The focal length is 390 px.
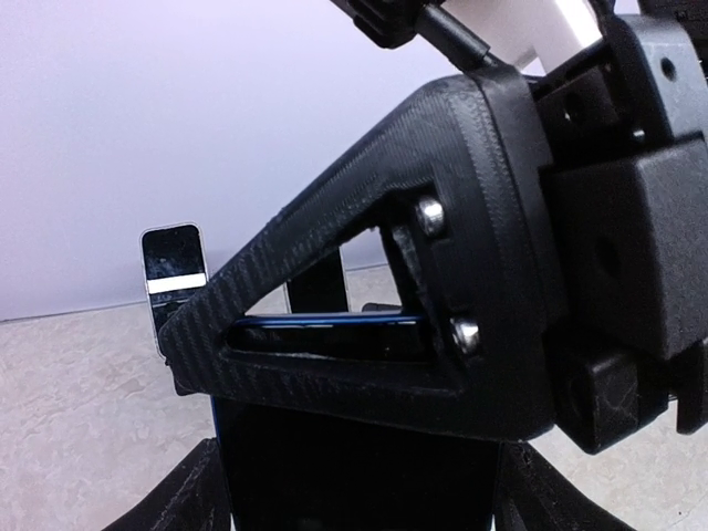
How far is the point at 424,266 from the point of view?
71 millimetres

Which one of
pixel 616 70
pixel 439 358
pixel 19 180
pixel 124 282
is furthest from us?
pixel 124 282

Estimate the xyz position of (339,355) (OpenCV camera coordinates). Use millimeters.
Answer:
(-3, 19, 80)

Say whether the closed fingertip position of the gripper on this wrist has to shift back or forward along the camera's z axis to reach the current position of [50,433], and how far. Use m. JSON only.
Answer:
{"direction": "forward", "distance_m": 0.237}

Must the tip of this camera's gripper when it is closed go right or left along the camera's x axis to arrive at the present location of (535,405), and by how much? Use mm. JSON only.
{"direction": "right", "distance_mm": 29}

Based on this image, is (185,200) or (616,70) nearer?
(616,70)

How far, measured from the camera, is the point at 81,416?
36.1 centimetres

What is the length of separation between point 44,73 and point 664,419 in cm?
97.7

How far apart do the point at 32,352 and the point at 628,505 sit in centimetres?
79.5

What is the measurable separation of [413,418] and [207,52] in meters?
0.57

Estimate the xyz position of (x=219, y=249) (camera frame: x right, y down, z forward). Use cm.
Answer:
(-22.4, -2.8, 62.0)

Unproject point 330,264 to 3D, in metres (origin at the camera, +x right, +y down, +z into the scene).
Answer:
(-0.029, -0.002, 0.453)

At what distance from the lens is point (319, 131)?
1.930ft

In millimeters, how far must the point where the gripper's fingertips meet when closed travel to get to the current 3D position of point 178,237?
391

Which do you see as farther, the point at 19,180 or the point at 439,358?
the point at 19,180

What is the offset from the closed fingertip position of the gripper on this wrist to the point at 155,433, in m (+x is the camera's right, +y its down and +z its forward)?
(-0.219, 0.131, 0.268)

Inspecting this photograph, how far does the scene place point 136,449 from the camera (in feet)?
1.11

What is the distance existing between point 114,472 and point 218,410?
1.156 feet

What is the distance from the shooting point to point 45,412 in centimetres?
35.5

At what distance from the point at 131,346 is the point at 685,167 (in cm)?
58.3

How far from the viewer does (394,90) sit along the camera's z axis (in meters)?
0.60

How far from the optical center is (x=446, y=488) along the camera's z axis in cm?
8.3

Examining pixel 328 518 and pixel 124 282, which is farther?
pixel 124 282

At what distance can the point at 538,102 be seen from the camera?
61mm

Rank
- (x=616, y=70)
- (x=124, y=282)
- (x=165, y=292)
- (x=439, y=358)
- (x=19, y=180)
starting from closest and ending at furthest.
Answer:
(x=616, y=70), (x=439, y=358), (x=165, y=292), (x=19, y=180), (x=124, y=282)

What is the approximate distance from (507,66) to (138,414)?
471 mm

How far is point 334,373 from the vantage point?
73 millimetres
